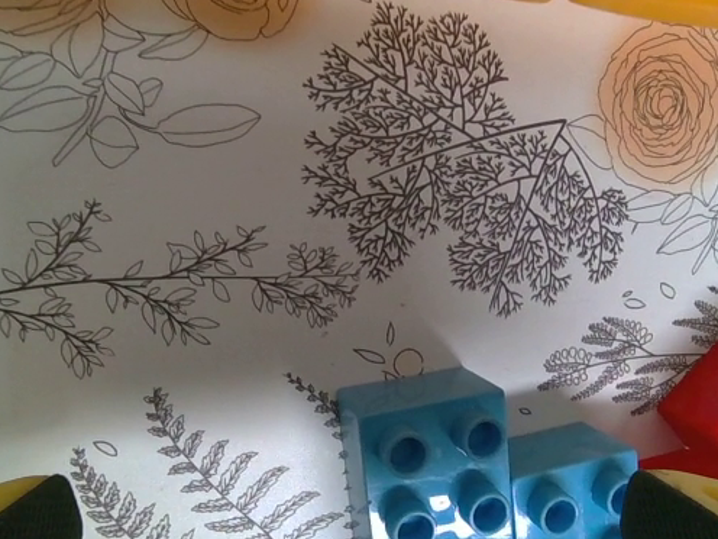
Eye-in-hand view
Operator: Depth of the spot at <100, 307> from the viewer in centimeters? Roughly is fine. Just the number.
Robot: 11
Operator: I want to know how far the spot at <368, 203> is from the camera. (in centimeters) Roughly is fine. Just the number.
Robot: 13
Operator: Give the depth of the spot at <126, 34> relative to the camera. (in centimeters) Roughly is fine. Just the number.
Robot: 11
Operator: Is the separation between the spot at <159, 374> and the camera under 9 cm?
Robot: no
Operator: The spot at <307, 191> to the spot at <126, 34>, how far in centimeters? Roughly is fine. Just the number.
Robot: 5
